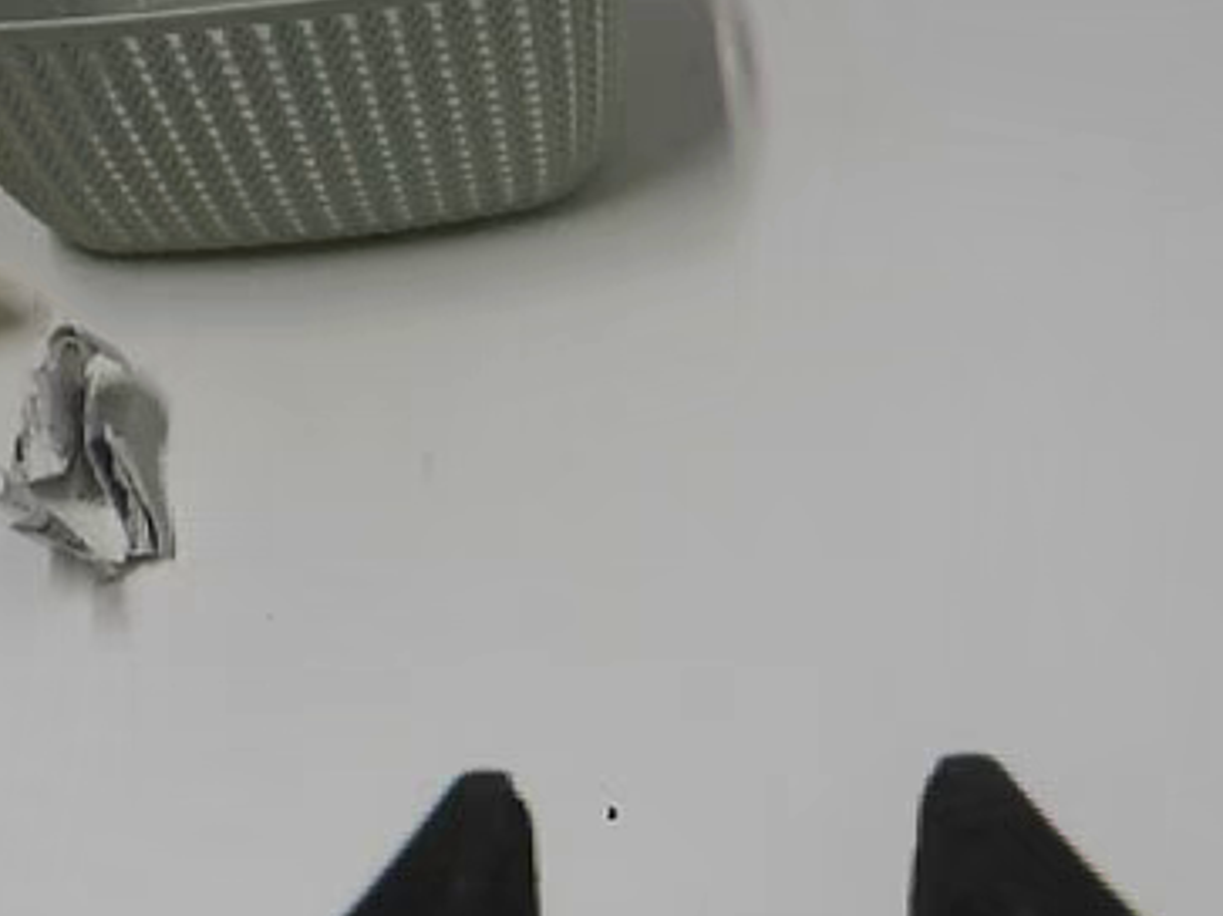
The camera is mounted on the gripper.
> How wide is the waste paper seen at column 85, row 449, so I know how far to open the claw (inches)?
I'd estimate 1.6 in.
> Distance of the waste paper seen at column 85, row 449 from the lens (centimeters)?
Roughly 43.2 cm.
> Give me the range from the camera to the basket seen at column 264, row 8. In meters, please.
That's 0.415 m.
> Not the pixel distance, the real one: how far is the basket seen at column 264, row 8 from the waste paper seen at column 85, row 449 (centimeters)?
Looks like 12.2 cm.
